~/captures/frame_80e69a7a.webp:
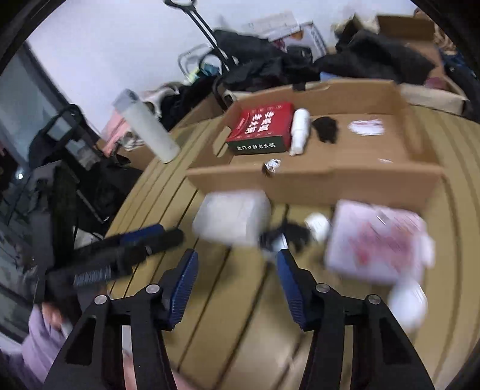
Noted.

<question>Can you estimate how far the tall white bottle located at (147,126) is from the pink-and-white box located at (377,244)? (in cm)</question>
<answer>Roughly 48.2cm.</answer>
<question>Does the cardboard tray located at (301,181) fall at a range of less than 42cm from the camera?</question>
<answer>Yes.</answer>
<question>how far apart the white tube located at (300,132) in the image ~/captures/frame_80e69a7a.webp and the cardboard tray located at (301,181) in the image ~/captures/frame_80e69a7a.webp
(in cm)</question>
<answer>Roughly 11.8cm.</answer>
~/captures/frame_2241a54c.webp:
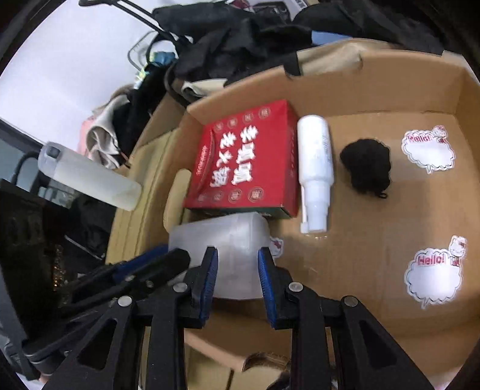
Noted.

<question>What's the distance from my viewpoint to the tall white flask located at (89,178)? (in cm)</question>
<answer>Roughly 24.6cm.</answer>
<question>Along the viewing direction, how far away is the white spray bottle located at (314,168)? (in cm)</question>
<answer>Roughly 12.9cm.</answer>
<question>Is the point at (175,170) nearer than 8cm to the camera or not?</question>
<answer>No.</answer>
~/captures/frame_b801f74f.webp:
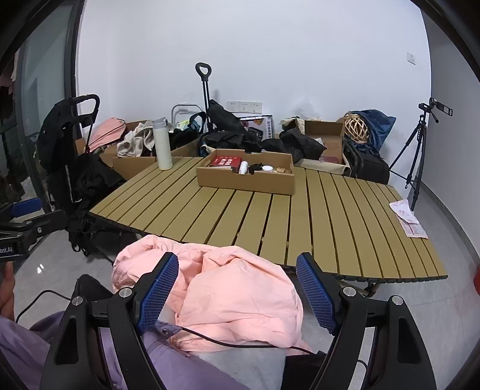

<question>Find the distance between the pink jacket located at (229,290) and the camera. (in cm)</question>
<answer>Roughly 24.4cm.</answer>
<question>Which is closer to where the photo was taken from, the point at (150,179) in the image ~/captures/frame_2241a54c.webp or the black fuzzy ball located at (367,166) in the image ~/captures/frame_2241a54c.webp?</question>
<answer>The black fuzzy ball located at (367,166) in the image ~/captures/frame_2241a54c.webp.</answer>
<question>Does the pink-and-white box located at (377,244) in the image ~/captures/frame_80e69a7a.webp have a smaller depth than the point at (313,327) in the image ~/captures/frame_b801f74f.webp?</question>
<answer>Yes.</answer>
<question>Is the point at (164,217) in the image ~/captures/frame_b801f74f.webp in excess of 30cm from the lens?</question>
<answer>Yes.</answer>
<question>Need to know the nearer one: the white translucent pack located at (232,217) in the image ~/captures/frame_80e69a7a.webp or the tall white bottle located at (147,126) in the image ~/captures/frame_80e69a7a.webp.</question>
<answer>The white translucent pack.</answer>
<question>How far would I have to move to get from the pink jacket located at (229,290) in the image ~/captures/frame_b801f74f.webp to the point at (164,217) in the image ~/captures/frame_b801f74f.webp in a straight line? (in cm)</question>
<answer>Roughly 31.1cm.</answer>
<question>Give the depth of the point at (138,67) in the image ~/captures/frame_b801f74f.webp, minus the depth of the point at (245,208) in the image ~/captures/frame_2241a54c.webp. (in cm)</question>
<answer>104.4cm.</answer>
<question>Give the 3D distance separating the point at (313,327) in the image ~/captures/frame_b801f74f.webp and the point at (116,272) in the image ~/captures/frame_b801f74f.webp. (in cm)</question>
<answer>Roughly 76.5cm.</answer>
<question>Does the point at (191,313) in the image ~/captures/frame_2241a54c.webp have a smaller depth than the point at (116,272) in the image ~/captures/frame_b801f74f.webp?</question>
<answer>Yes.</answer>
